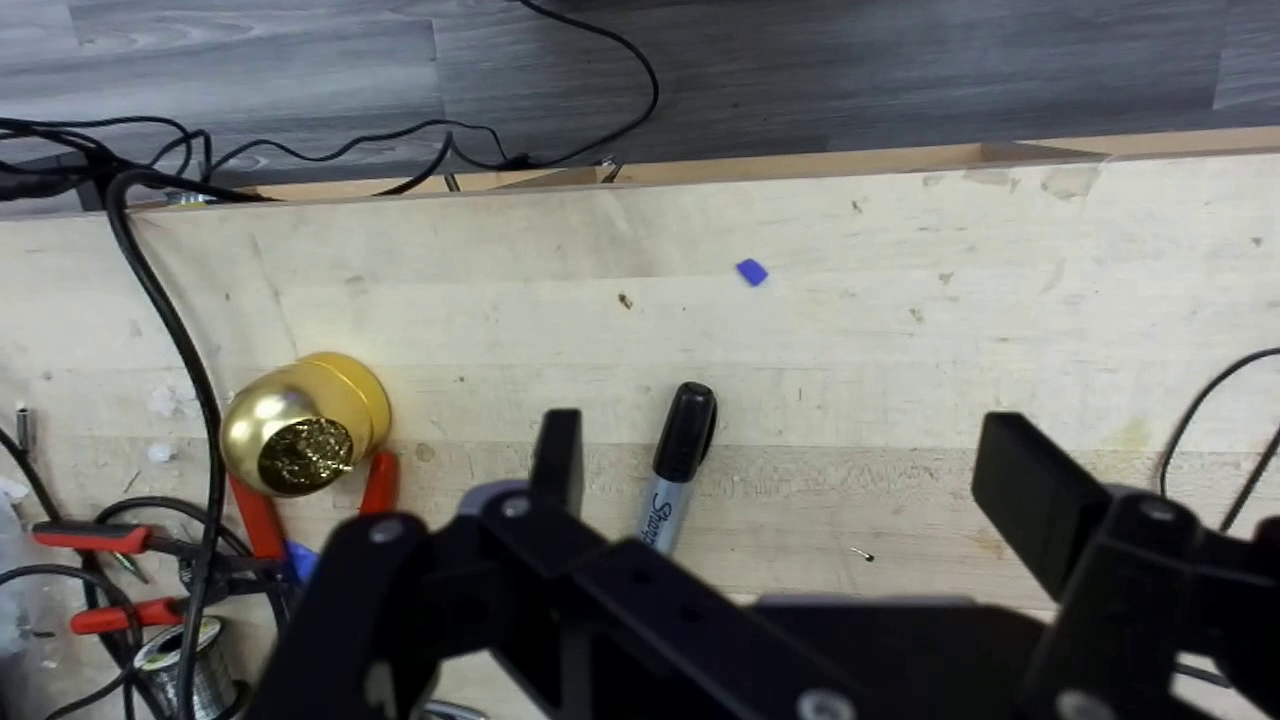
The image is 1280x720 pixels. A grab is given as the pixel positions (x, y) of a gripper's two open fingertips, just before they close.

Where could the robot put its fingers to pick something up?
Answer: [[637, 443], [722, 471]]

